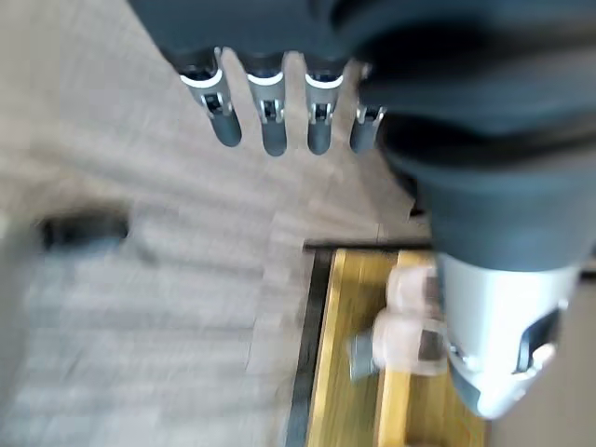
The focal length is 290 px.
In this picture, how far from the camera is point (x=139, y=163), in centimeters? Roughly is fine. around 56 centimeters
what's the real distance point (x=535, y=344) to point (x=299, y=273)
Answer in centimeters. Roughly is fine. around 68 centimeters
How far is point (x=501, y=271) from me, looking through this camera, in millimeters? around 81 millimeters
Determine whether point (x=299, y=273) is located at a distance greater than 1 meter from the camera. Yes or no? no
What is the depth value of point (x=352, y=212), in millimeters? around 886 millimeters
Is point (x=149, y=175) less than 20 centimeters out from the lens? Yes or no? no
